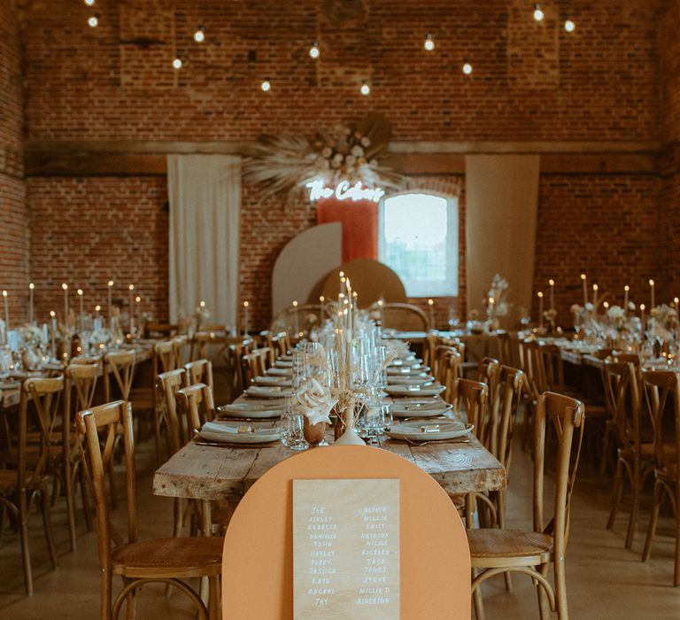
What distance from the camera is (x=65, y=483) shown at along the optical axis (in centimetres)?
451

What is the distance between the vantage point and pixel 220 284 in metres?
10.5

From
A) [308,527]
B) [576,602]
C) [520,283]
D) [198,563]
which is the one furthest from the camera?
[520,283]

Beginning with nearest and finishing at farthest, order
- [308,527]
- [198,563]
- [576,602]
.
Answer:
[308,527] < [198,563] < [576,602]

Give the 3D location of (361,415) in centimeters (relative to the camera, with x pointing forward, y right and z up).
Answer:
(315, 9, -43)

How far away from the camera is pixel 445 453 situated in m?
2.66

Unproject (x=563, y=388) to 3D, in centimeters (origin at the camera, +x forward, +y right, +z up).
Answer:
(648, 187, -66)

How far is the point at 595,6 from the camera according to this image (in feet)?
34.2

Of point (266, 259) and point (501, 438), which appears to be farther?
point (266, 259)

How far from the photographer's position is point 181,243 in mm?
10430

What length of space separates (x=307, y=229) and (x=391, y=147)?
1579mm

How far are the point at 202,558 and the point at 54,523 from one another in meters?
2.67

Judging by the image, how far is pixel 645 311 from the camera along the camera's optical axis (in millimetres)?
10570

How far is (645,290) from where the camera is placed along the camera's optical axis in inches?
413

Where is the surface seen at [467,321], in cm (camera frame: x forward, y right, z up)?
(1041, 171, -16)

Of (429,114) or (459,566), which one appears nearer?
(459,566)

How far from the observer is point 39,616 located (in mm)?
3422

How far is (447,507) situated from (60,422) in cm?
439

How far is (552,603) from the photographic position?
2.78 metres

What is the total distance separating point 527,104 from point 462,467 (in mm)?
8918

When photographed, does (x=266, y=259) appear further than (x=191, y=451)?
Yes

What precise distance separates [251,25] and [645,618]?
914 centimetres

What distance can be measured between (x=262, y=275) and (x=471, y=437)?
787cm
